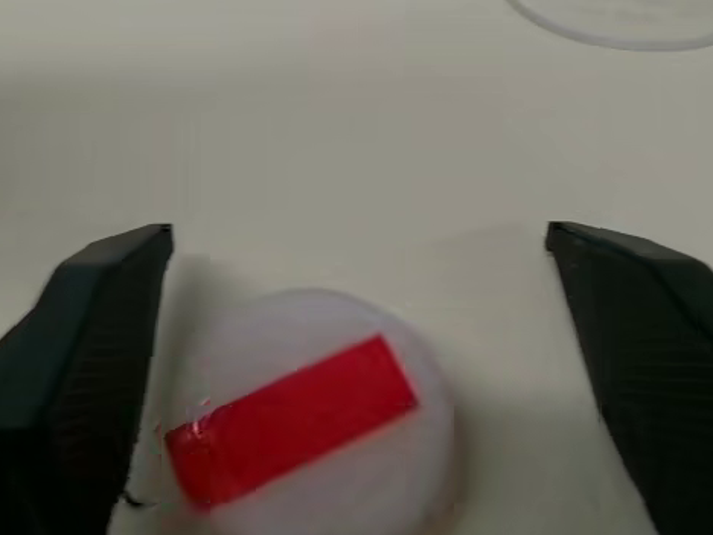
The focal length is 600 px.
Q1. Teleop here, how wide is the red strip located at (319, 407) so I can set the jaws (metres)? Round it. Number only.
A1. 0.01

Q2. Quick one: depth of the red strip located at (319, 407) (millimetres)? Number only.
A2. 85

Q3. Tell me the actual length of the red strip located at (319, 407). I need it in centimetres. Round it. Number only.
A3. 3

